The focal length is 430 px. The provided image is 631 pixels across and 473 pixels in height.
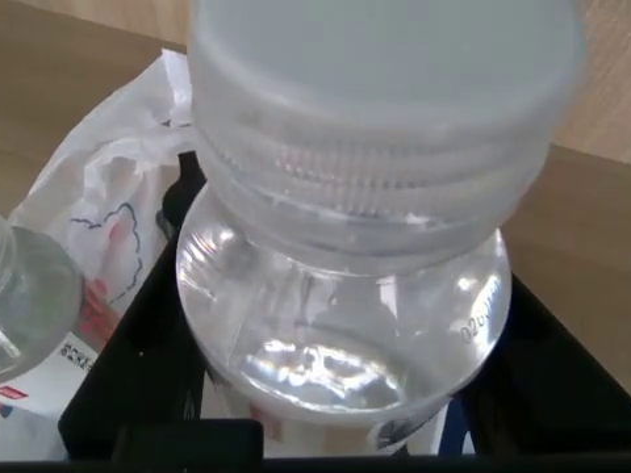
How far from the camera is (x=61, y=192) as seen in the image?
0.249 m

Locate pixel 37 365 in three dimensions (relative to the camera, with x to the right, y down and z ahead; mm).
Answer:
(-96, 45, 139)

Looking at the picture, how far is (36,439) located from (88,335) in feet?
0.413

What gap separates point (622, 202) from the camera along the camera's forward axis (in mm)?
374

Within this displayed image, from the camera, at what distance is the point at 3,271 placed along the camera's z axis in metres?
0.123

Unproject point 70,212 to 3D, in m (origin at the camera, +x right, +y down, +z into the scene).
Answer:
(-0.153, -0.015, 0.254)

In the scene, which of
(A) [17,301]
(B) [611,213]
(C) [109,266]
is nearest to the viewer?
(A) [17,301]

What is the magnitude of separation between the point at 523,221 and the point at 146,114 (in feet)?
0.969

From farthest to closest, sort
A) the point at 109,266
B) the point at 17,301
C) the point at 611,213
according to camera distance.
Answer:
the point at 611,213 → the point at 109,266 → the point at 17,301

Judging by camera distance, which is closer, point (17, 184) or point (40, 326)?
point (40, 326)

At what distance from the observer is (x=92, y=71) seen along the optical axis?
1.339ft

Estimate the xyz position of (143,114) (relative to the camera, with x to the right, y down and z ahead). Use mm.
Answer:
(-102, -72, 244)

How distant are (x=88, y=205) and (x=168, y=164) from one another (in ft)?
0.188

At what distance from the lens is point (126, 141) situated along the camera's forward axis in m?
0.246

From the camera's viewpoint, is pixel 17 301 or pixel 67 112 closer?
pixel 17 301

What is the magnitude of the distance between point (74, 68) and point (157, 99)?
0.786 ft

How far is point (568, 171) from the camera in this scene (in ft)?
1.267

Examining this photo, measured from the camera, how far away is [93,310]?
6.39 inches

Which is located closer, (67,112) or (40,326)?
(40,326)

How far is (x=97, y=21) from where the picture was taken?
0.416 meters

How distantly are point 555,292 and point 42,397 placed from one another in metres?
0.328

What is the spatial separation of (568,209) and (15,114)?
494 millimetres

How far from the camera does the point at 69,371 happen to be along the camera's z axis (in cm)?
15.5
